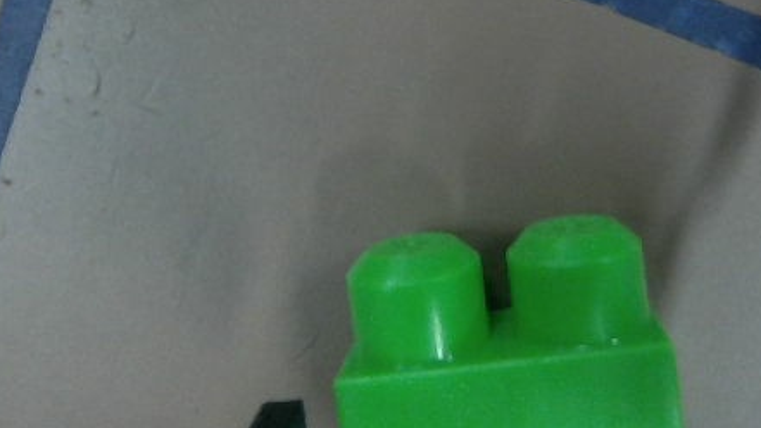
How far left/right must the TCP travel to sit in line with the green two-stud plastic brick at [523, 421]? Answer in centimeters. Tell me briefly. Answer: Maybe 0.5 centimetres to the left.
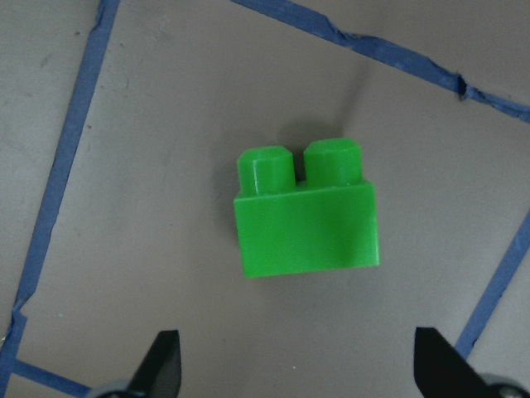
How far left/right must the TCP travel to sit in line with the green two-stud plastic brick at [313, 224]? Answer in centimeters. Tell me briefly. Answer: Maybe 0.8 centimetres to the right.
